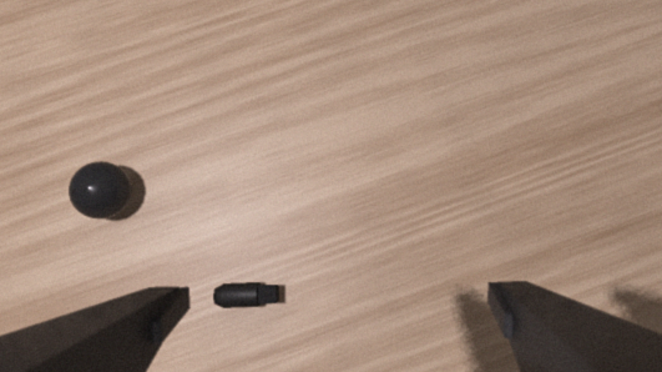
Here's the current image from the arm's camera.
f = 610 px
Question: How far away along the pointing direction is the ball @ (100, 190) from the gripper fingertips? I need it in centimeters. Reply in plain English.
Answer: Roughly 26 cm.

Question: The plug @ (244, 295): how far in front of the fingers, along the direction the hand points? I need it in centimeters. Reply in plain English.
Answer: Estimated 26 cm.

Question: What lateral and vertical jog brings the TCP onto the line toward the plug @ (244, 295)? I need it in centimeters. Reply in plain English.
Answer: Move 8 cm left and 10 cm down.

